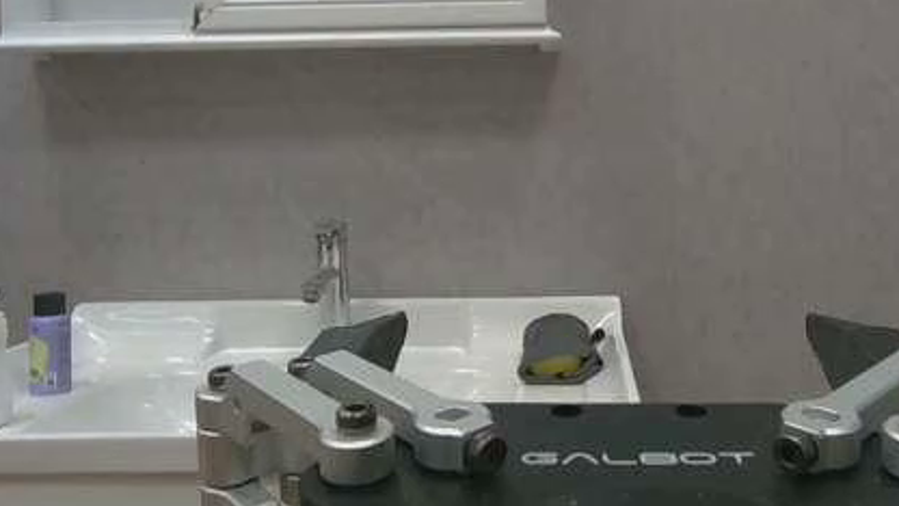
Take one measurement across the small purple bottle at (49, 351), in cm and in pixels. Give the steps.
Physical span ~ 12.6 cm
Endpoints: (49, 293), (49, 394)
Apparent span = 394 - 293 = 101 px
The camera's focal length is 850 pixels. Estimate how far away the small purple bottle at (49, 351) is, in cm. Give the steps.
Distance = focal length * physical span / apparent span = 850 * 12.6 / 101 = 106.0 cm
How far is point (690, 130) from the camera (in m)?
1.253
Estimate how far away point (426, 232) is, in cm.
125.1
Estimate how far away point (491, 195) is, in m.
1.251
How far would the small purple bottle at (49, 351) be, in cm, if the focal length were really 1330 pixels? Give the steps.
Distance = focal length * physical span / apparent span = 1330 * 12.6 / 101 = 165.9 cm
